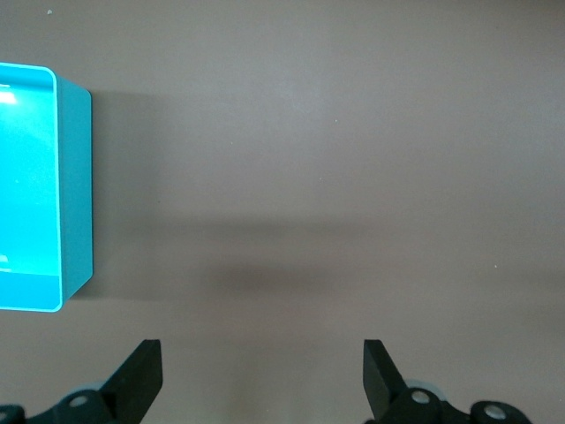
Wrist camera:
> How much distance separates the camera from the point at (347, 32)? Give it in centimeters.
Roughly 50.8 centimeters.
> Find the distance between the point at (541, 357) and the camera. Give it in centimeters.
Roughly 62.9 centimeters.
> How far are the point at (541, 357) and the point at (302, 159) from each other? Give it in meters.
Roughly 0.576 meters.
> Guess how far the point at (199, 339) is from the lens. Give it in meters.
Roughly 0.596 meters.
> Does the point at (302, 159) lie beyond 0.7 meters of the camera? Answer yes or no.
No.
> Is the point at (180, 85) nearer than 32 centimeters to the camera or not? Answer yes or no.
No.
